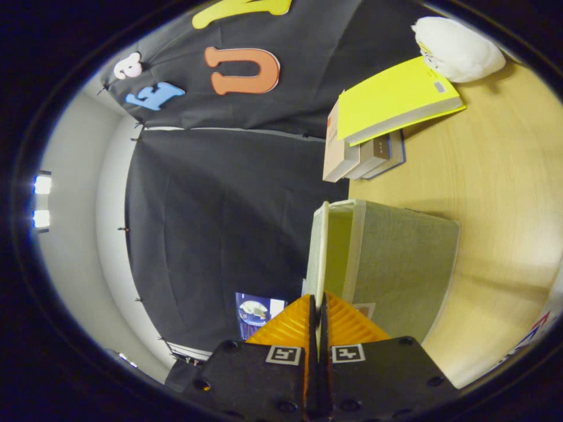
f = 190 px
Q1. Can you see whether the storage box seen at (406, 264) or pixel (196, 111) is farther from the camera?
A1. pixel (196, 111)

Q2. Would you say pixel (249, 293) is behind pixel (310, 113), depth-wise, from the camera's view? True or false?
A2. true

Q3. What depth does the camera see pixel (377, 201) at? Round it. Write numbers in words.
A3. forty-two centimetres

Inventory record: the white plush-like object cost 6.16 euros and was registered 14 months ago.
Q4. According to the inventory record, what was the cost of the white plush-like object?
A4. According to the record, the white plush-like object cost 6.16 euros.

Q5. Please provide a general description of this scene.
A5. The image is a rotated wide-angle view showing a two-fingered gripper at the edge of an open fabric-like box on a wooden surface. Several books or book-shaped boxes and a plush-like object rest nearby. Dark cloth hangs in the background, with large colourful letter shapes attached to it.

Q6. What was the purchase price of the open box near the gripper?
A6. The purchase price of the box cannot be determined from the photo.

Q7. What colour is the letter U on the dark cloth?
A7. The letter U is orange.

